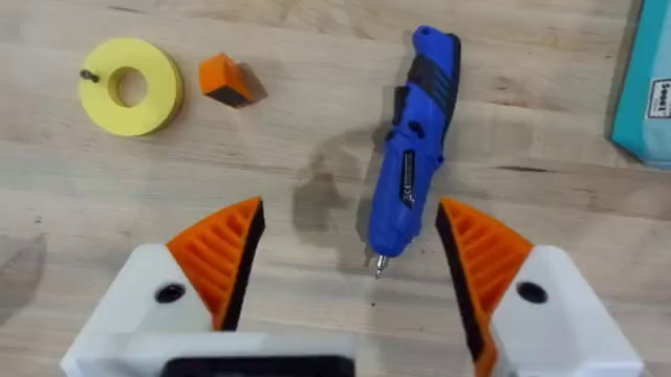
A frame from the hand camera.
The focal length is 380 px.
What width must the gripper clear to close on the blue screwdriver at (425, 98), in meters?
It measures about 0.053 meters.

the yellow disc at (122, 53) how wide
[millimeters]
About 92 millimeters across.

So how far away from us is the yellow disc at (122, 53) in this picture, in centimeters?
It's about 34.6 centimeters away.

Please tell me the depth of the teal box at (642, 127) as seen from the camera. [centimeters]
It's roughly 33.6 centimeters from the lens.

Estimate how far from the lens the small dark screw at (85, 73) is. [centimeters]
33.4 centimeters from the camera.

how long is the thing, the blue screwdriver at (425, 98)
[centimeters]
Approximately 19.9 centimeters.

